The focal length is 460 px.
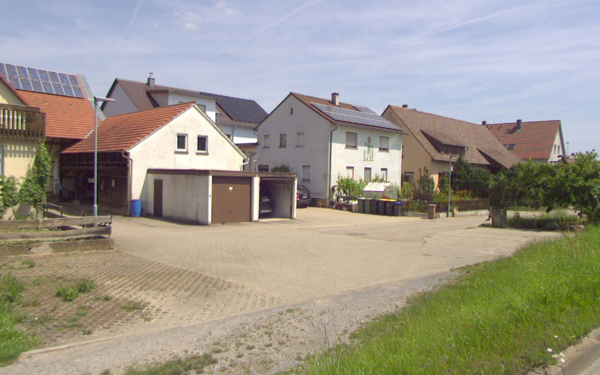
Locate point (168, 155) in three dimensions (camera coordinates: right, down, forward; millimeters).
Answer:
(-7636, -1786, 26228)

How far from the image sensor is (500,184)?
43383mm

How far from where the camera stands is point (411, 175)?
50.2 metres

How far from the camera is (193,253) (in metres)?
12.4

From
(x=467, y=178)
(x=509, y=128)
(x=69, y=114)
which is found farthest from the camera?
(x=509, y=128)

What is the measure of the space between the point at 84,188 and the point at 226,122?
15082mm

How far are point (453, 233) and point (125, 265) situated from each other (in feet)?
48.2

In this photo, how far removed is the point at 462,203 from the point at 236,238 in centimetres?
2252

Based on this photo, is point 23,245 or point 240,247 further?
point 240,247

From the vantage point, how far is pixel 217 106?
46131mm

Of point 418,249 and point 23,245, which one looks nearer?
point 23,245

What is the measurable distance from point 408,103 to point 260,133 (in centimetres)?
2078

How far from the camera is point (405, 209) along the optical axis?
32.2m

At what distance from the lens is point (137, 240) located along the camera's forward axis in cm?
1499

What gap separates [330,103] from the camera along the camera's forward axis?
41773 millimetres

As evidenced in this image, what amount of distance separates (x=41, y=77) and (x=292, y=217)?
82.1 ft

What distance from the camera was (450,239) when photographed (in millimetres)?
17807

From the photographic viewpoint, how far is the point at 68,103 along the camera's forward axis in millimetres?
35165

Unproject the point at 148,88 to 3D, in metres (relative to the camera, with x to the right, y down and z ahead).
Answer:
(-14.25, -9.02, 42.27)

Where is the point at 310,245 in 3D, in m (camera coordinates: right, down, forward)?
(0.33, 1.80, 14.98)

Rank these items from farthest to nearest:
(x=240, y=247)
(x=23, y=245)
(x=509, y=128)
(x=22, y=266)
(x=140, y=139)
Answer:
(x=509, y=128), (x=140, y=139), (x=240, y=247), (x=23, y=245), (x=22, y=266)

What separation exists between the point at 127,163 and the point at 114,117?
11.6 meters

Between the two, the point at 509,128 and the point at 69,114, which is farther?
the point at 509,128
